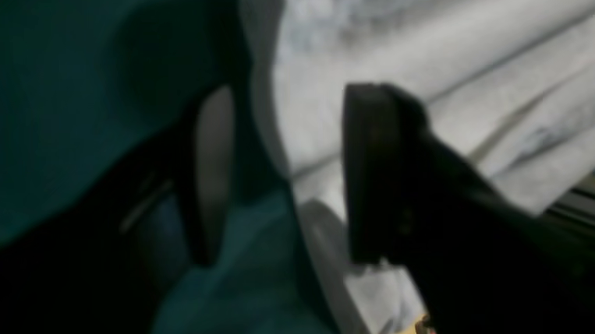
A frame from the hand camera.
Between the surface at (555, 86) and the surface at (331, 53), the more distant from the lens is the surface at (555, 86).
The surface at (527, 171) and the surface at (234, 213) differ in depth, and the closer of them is the surface at (234, 213).
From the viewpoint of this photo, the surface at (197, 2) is 15.6 centimeters away.
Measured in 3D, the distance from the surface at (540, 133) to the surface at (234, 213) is 18.8 centimeters.
